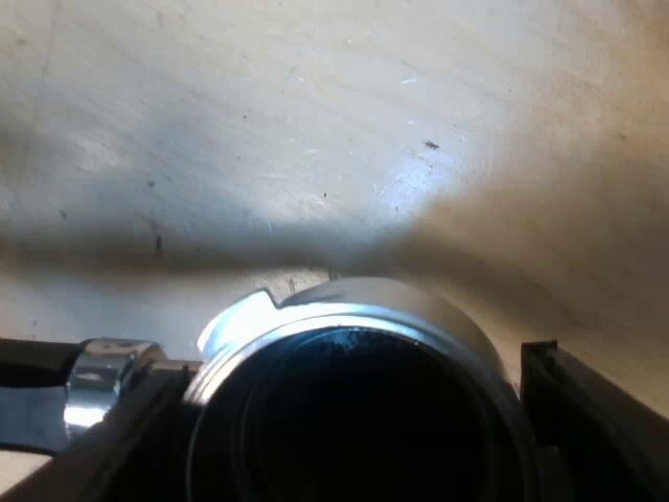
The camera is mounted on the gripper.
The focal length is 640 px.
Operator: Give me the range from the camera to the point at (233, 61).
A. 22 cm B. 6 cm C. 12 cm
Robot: A
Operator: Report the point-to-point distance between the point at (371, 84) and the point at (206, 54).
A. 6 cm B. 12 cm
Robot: A
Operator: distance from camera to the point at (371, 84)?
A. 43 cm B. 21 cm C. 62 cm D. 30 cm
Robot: B
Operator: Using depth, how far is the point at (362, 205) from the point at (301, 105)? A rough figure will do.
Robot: 4 cm.
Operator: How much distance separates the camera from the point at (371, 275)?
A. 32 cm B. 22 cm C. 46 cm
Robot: B
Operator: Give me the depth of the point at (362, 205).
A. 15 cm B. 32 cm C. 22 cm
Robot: C
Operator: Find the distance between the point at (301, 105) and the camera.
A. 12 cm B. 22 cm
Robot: B
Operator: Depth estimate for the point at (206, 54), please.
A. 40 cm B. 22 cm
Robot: B
